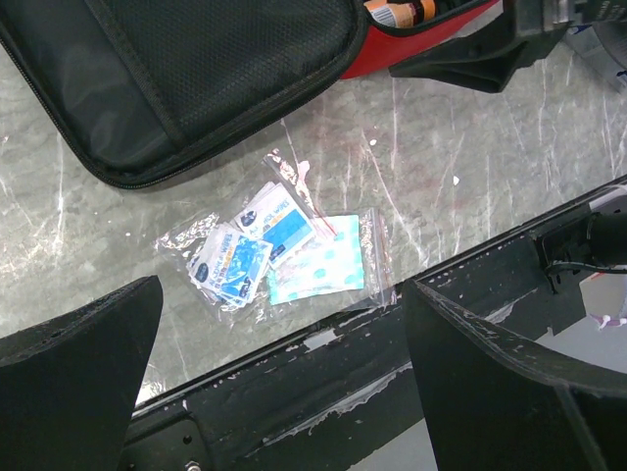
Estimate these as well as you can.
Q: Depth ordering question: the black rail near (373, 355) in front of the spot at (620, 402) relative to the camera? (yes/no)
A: no
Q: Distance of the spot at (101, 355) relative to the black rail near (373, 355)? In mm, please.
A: 312 millimeters
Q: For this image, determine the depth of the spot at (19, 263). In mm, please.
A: 269 millimeters
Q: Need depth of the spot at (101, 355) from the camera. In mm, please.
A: 102 millimeters
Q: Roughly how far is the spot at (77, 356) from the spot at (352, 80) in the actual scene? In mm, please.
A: 366 millimeters
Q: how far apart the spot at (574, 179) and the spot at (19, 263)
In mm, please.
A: 595 millimeters
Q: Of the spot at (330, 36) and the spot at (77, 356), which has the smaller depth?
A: the spot at (77, 356)
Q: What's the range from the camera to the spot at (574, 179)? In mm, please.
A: 540 millimeters
